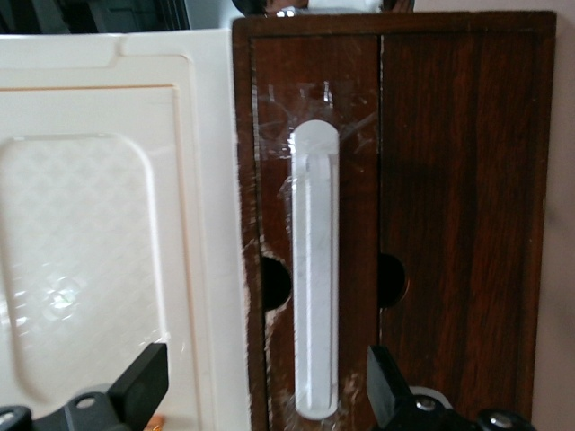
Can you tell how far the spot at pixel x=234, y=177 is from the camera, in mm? About 241 mm
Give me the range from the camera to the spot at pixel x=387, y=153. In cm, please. About 23.5 cm
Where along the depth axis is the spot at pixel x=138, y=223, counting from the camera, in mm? About 250 mm
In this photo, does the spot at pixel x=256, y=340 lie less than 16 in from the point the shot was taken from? Yes
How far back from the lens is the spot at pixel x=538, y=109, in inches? About 9.2 in
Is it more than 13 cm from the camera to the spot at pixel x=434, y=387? Yes
